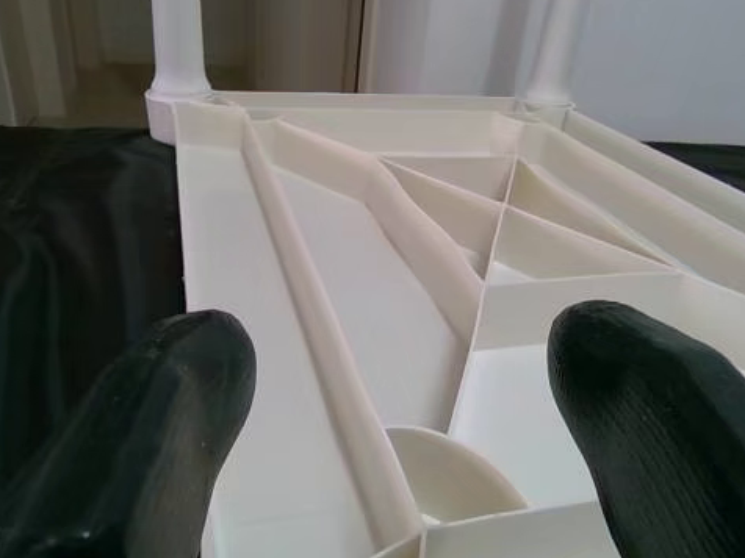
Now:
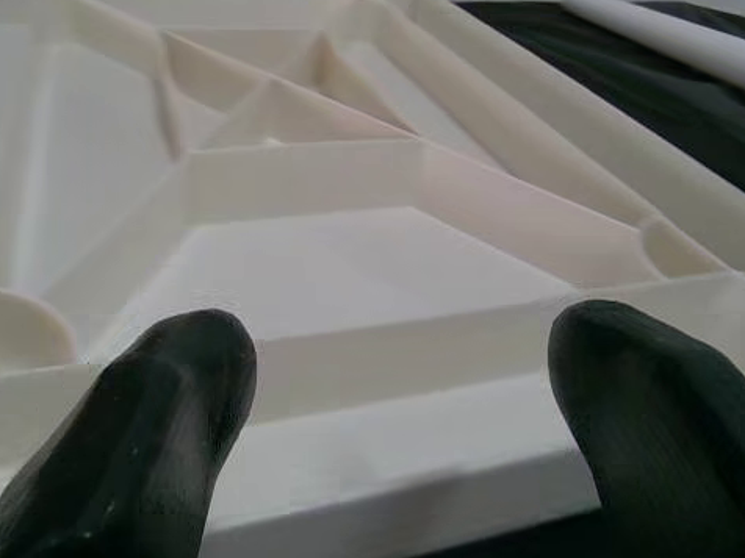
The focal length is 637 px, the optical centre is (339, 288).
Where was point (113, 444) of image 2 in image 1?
on the gripper
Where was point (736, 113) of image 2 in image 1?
out of view
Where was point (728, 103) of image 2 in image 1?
out of view
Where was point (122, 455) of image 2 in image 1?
on the gripper
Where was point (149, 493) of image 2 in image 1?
on the gripper
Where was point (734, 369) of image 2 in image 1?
on the gripper
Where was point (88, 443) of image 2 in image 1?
on the gripper
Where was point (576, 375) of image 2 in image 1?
on the gripper
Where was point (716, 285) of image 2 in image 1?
out of view
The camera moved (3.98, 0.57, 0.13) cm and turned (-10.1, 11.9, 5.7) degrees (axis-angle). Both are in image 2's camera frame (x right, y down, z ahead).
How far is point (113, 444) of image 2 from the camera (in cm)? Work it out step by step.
Same point in image 1: it moves with the camera, so can't triangulate
Depth by eye ~ 6.3 cm
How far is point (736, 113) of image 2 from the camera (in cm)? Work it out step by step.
Same point in image 1: out of view, so can't triangulate
Depth by eye ~ 44.7 cm
